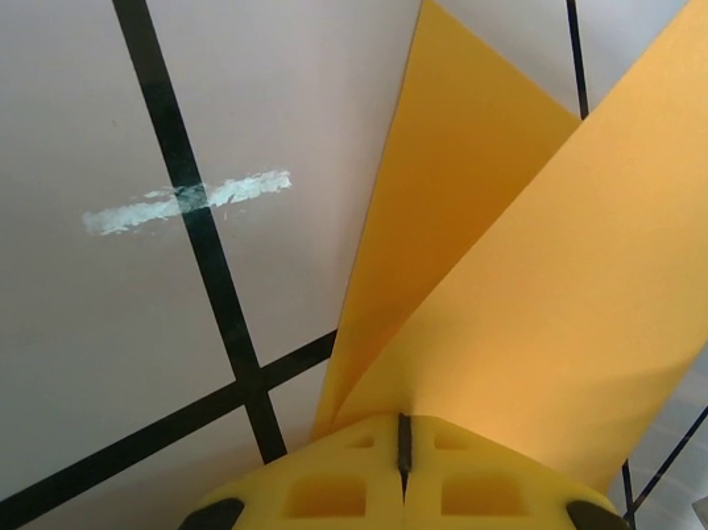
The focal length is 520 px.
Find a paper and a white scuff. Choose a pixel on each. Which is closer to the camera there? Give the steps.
Paper: pixel (473, 133), depth: about 10.5 cm
White scuff: pixel (107, 222), depth: about 6.4 cm
Compare the depths: 6.4 < 10.5
Closer to the camera: white scuff
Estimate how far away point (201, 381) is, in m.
0.073
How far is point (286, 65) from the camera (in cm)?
7.8
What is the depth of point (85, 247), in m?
0.062
